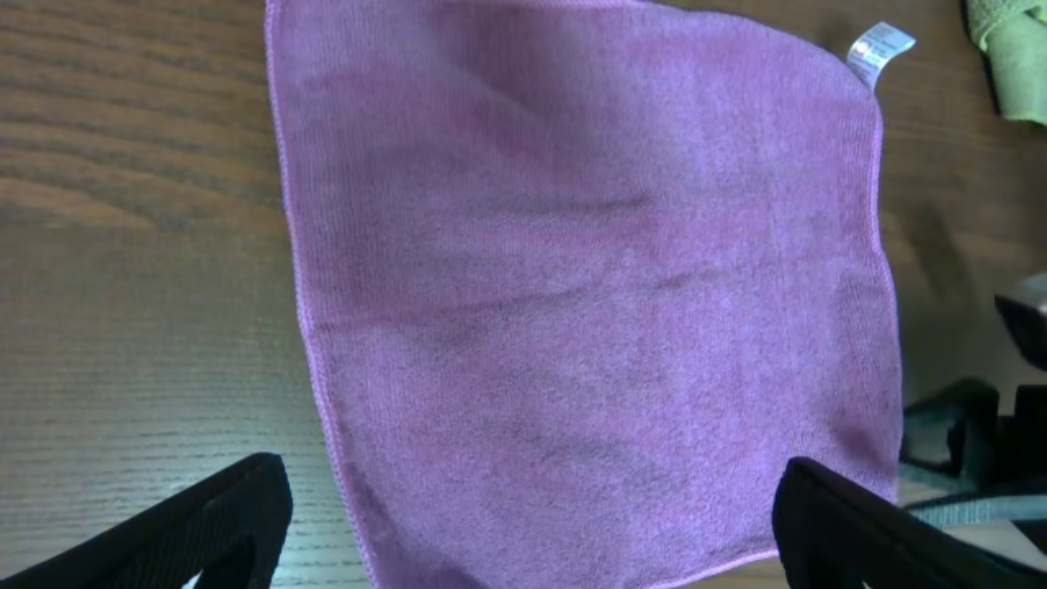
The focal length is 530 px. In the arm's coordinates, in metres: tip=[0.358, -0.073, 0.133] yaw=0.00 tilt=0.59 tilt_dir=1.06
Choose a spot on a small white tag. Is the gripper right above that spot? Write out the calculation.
Small white tag: at (885, 41)
Going straight down, the gripper lands at: (421, 388)
Gap right in the picture ≈ 0.253 m
Gap up in the picture ≈ 0.191 m
Picture right, in the arm's axes = (cos(yaw), sin(yaw)) = (cos(0.00), sin(0.00)) = (1.000, 0.000)
Picture up, in the arm's axes = (-sin(yaw), cos(yaw)) = (0.000, 1.000)
Move = gap right × picture right + gap up × picture up = 0.253 × (1.000, 0.000) + 0.191 × (0.000, 1.000) = (0.253, 0.191) m
Target = tip + move = (0.358, -0.073) + (0.253, 0.191) = (0.611, 0.118) m
Distance to move = √(0.253² + 0.191²) = 0.317 m
Lined up (within 0.02 m)? 0.317 ≥ 0.02, so no
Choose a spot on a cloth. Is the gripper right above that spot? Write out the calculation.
Cloth: at (579, 169)
Going straight down, the gripper lands at: (421, 388)
Gap right in the picture ≈ 0.073 m
Gap up in the picture ≈ 0.103 m
Picture right, in the arm's axes = (cos(yaw), sin(yaw)) = (cos(0.00), sin(0.00)) = (1.000, 0.000)
Picture up, in the arm's axes = (-sin(yaw), cos(yaw)) = (0.000, 1.000)
Move = gap right × picture right + gap up × picture up = 0.073 × (1.000, 0.000) + 0.103 × (0.000, 1.000) = (0.073, 0.103) m
Target = tip + move = (0.358, -0.073) + (0.073, 0.103) = (0.431, 0.030) m
Distance to move = √(0.073² + 0.103²) = 0.126 m
Lined up (within 0.02 m)? 0.126 ≥ 0.02, so no
